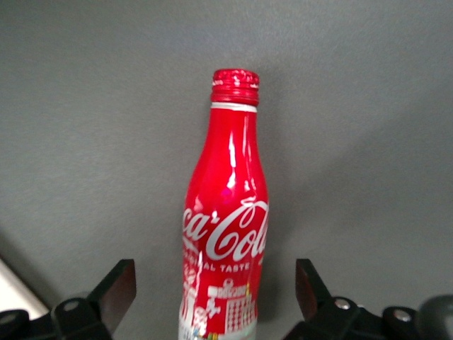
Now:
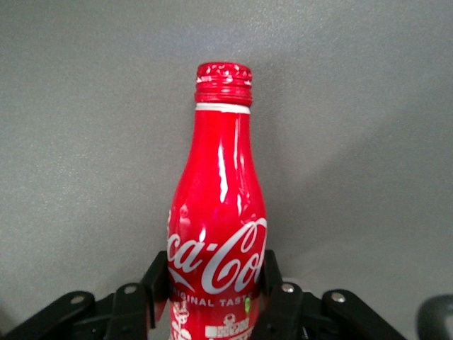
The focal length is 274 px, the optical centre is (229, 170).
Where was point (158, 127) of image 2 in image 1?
[180, 122]
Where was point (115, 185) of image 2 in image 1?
[142, 172]
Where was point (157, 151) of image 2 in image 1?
[179, 143]
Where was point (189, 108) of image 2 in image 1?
[207, 106]
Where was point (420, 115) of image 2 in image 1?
[409, 113]
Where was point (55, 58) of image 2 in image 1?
[93, 62]
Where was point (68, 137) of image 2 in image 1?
[102, 130]
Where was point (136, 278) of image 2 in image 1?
[159, 254]
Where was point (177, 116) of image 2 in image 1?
[197, 113]
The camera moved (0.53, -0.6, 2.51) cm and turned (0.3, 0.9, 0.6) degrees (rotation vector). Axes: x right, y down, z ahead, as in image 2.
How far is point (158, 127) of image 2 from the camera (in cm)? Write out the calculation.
In image 1: (180, 122)
Lens distortion: small
Without the rotation = (180, 122) rotated by (-0.3, -0.9, -0.6) degrees = (175, 124)
Shift in x = 175 - 158 = 17 px
Pixels from centre = 175 - 229 = -54 px
Depth = (focal length · move right - pixels from centre · move ahead) / shift = (274 · 0.53 - (-54) · 2.51) / 17 = (145.22 - (-135.54)) / 17 = 280.76 / 17 = 16.5 cm
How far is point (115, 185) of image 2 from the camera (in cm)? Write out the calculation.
In image 1: (142, 172)
Lens distortion: small
Without the rotation = (142, 172) rotated by (-0.3, -0.9, -0.6) degrees = (137, 174)
Shift in x = 137 - 115 = 22 px
Pixels from centre = 137 - 229 = -92 px
Depth = (focal length · move right - pixels from centre · move ahead) / shift = (274 · 0.53 - (-92) · 2.51) / 22 = (145.22 - (-230.92)) / 22 = 376.14 / 22 = 17.1 cm
